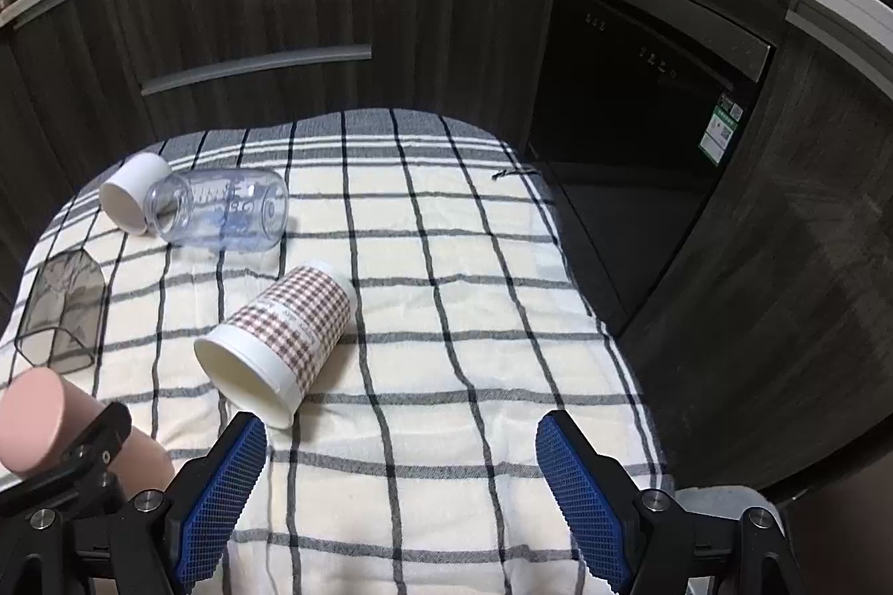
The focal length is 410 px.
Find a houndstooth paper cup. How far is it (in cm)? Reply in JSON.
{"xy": [262, 359], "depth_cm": 20.1}
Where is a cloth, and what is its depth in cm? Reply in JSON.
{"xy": [403, 566], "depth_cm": 19.3}
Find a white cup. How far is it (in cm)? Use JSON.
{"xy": [122, 193], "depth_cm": 31.1}
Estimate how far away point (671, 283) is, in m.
0.50
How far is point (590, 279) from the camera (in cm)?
76.6
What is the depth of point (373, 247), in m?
0.34
